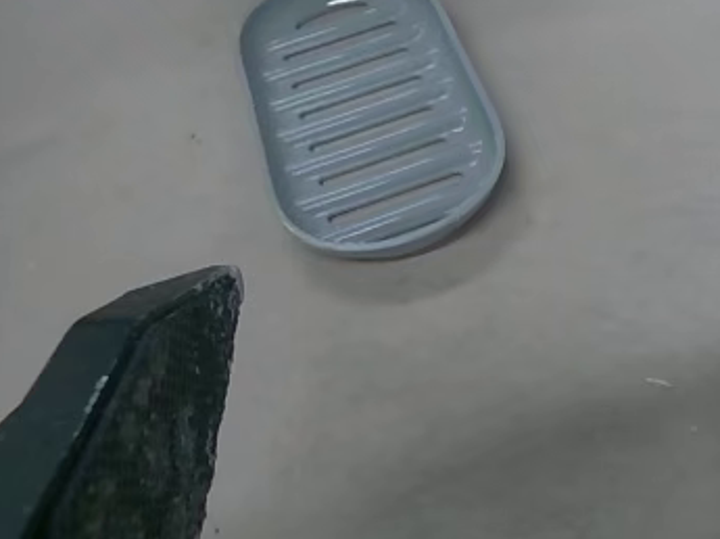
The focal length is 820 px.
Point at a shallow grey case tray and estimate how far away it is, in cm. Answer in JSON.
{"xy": [380, 132], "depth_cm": 19.5}
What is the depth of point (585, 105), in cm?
19.4
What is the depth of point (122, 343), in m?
0.071
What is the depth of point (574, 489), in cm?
14.1
